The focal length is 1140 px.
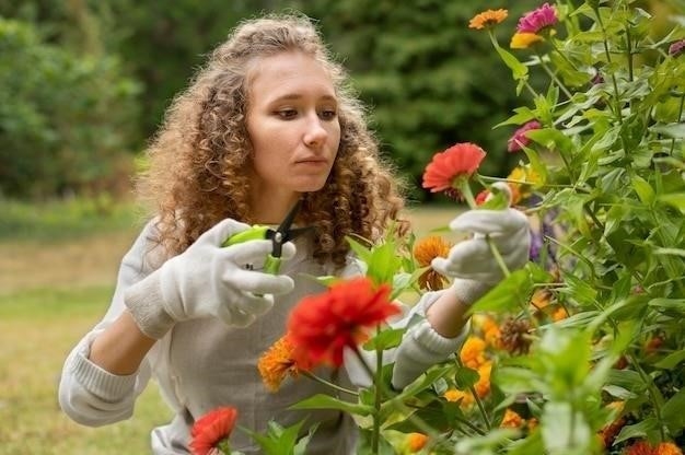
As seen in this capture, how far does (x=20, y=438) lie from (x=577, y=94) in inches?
87.0

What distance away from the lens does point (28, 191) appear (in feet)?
46.4

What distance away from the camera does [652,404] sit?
5.73 ft

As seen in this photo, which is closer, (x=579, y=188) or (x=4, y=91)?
(x=579, y=188)

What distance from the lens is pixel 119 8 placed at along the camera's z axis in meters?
19.5

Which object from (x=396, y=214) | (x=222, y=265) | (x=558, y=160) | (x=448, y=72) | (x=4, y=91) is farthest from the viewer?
(x=448, y=72)

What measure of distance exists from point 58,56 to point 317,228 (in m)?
10.3

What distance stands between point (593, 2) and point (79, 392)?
3.30 ft

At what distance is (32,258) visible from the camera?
942 cm

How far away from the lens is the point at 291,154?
1830 mm

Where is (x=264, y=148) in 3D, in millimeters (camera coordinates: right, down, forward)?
(-128, -130, 1871)

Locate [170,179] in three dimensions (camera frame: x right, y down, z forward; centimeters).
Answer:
(-31, -8, 203)

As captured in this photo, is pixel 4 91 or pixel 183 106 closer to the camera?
pixel 183 106

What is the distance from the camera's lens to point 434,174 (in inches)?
53.1

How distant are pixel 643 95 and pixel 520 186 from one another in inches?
17.6

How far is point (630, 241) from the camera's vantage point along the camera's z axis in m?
1.66

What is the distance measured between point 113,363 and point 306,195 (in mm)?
465

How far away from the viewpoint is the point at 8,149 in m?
12.9

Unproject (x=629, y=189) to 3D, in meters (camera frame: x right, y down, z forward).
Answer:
(0.44, -0.06, 1.75)

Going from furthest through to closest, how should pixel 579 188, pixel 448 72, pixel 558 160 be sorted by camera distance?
pixel 448 72 > pixel 558 160 > pixel 579 188

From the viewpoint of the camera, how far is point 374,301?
106 centimetres

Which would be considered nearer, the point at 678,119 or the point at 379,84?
the point at 678,119

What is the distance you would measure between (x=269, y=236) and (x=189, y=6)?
2020 cm
